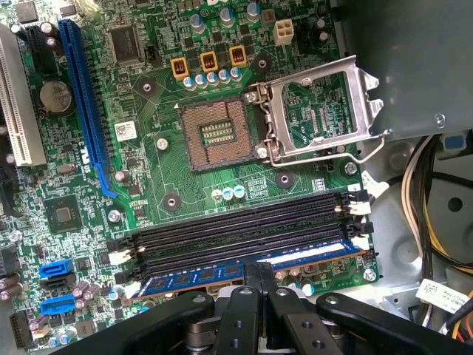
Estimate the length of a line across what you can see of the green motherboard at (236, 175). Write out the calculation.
Physical size ≈ 22.4 cm
Endpoints: (18, 175), (359, 175)
Size in pixels = 359 - 18 = 341 px
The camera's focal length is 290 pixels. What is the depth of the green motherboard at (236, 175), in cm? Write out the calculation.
Depth = focal length * physical size / size in pixels = 290 * 22.4 / 341 = 19.0 cm
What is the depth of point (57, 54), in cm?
18.2
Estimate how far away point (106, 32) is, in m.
0.185
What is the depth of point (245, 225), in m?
0.187
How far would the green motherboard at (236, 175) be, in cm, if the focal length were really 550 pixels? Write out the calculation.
Depth = focal length * physical size / size in pixels = 550 * 22.4 / 341 = 36.1 cm
